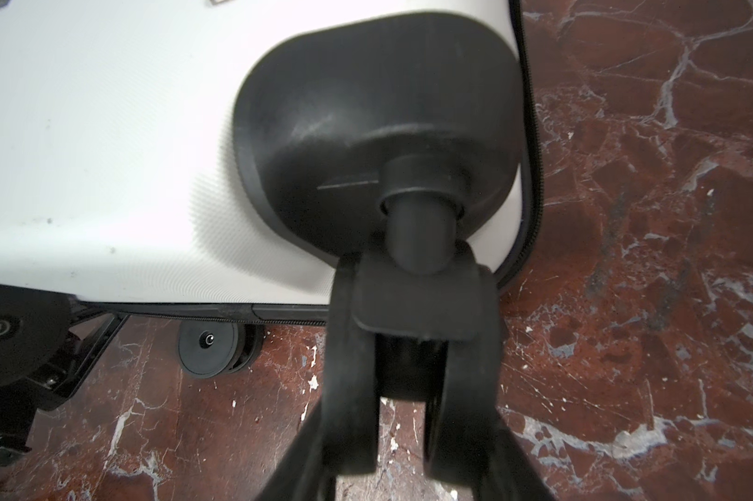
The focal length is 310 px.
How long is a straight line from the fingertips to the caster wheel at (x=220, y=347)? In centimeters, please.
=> 22.9 cm, roughly.
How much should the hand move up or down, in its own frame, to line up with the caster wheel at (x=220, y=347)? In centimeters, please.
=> Go 11.6 cm down.
